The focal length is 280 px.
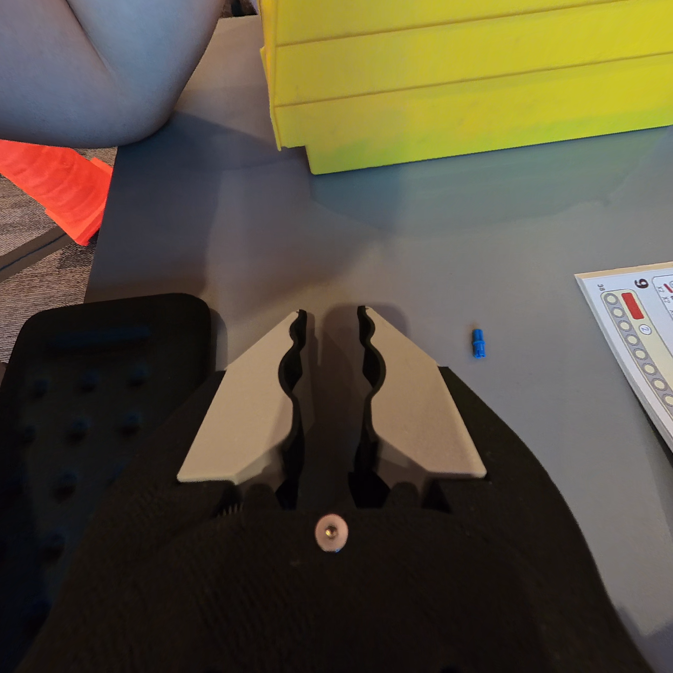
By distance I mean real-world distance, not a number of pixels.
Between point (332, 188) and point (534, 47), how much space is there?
12.4 cm

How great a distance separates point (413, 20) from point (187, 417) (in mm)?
183

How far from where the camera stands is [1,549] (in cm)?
11.1

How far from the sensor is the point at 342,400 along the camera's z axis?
14.7cm

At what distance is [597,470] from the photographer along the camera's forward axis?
13.1 centimetres

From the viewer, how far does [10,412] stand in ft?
0.427

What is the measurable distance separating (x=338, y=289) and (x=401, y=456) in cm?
11.8

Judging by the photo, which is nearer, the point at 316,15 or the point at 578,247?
the point at 316,15

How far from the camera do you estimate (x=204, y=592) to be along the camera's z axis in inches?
1.71

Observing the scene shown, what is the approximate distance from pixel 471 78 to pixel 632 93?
0.112 meters

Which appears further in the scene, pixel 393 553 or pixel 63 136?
pixel 63 136

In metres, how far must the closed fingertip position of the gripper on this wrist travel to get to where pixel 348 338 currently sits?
0.018

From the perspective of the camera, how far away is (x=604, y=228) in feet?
0.582

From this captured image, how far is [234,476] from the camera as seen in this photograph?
0.207 ft

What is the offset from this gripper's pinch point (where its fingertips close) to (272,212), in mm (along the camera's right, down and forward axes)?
(-42, -71, 39)

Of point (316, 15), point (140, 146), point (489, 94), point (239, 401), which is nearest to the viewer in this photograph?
point (239, 401)

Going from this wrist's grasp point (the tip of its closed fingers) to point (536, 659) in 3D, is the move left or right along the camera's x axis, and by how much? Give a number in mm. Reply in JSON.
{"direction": "right", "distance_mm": 28}

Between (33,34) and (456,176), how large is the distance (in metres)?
0.246

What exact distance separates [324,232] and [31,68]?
0.172 m

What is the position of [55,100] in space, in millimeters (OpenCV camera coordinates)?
(-160, -135, 161)

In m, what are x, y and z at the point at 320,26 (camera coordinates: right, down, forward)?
(-0.007, -0.133, 0.121)

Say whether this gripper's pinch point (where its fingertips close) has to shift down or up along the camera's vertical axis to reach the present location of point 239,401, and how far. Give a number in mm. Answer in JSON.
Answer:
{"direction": "down", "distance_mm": 32}

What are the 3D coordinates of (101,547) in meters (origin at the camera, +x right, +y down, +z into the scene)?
(-0.043, 0.039, 0.052)

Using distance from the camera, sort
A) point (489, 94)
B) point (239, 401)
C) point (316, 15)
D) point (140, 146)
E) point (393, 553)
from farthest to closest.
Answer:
1. point (140, 146)
2. point (489, 94)
3. point (316, 15)
4. point (239, 401)
5. point (393, 553)

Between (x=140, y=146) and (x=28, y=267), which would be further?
(x=28, y=267)

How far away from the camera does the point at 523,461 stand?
66 mm

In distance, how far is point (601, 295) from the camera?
0.161 metres
